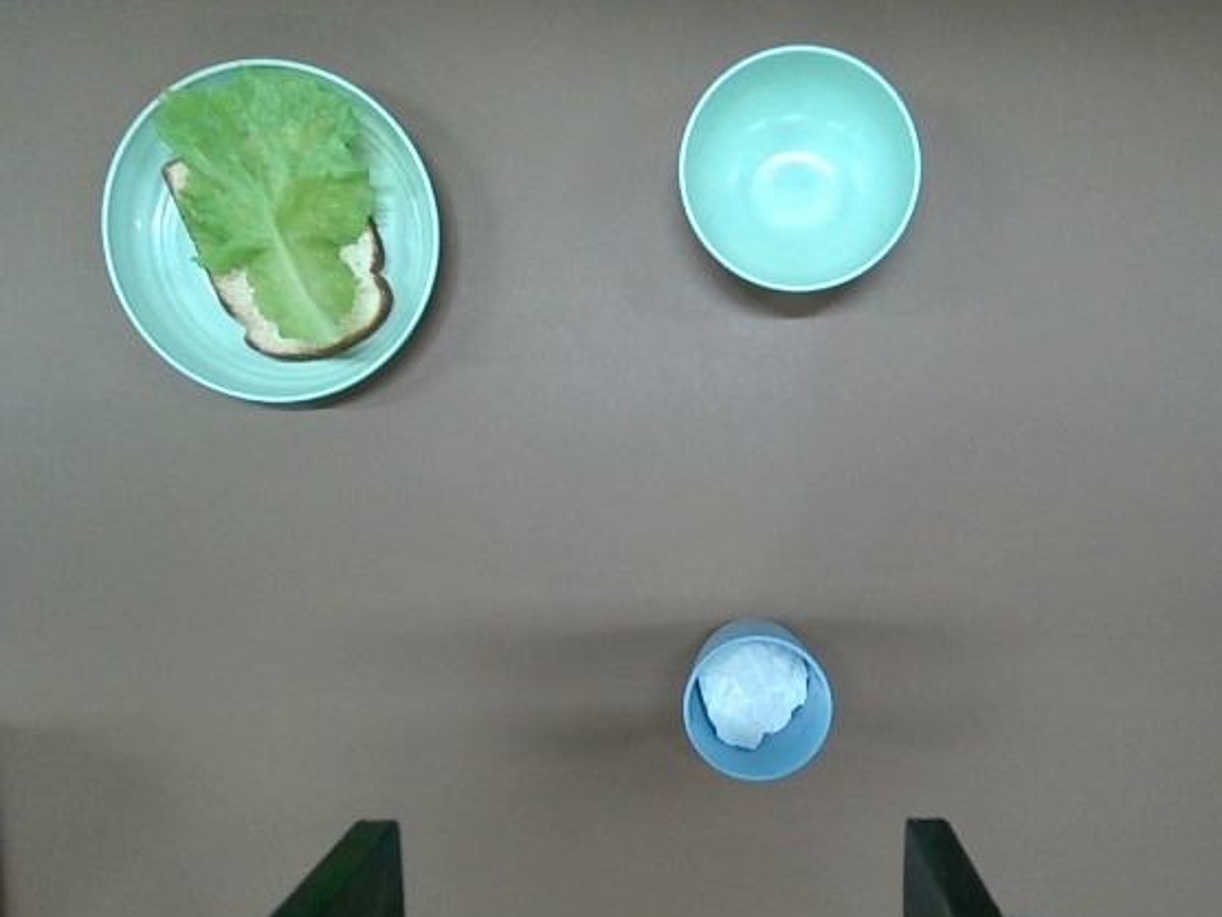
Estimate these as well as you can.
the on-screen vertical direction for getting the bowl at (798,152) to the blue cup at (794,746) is down
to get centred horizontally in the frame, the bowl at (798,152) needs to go left.
